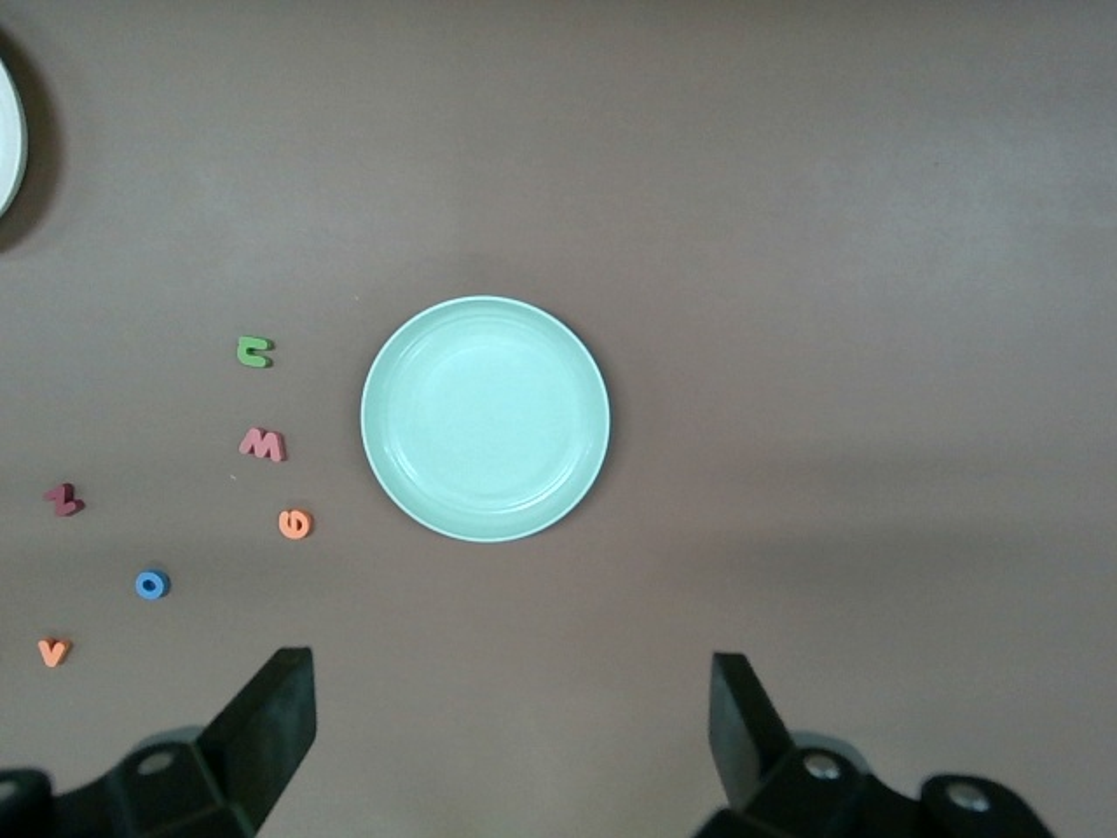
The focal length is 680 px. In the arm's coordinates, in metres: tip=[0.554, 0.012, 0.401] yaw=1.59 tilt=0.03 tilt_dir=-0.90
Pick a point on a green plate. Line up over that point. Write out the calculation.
Green plate: at (486, 419)
Going straight down, the gripper lands at: (557, 429)
Offset right in the picture ≈ -0.058 m
Offset up in the picture ≈ 0.008 m
Picture right, in the arm's axes = (cos(yaw), sin(yaw)) = (cos(1.59), sin(1.59)) = (-0.019, 1.000)
Picture up, in the arm's axes = (-sin(yaw), cos(yaw)) = (-1.000, -0.019)
Move = offset right × picture right + offset up × picture up = -0.058 × (-0.019, 1.000) + 0.008 × (-1.000, -0.019) = (-0.007, -0.058) m
Goal = tip + move = (0.554, 0.012) + (-0.007, -0.058) = (0.547, -0.046) m
Distance to move = √((-0.007)² + (-0.058)²) = 0.058 m
Lined up before the move (within 0.02 m)? 0.058 ≥ 0.02, so no
